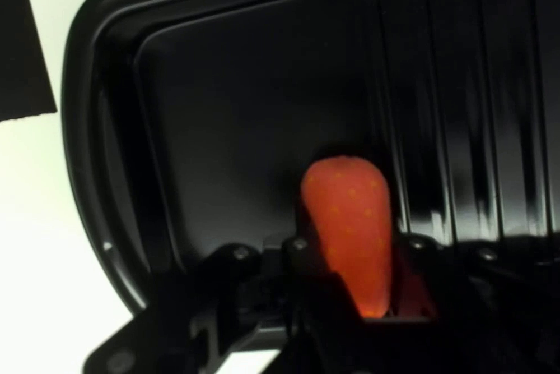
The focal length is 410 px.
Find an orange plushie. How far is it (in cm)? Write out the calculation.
Pixel: (344, 187)
Edge pixels: (331, 158), (389, 307)
Size in the image = √((389 − 331)² + (307 − 158)²) = 160 px
Physical size ≈ 5.6 cm
Distance = focal length × physical size ÷ size in the image = 410 × 5.6 ÷ 160 = 14.3 cm
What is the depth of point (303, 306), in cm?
9.1
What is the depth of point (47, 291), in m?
0.221
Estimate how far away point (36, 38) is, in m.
0.191
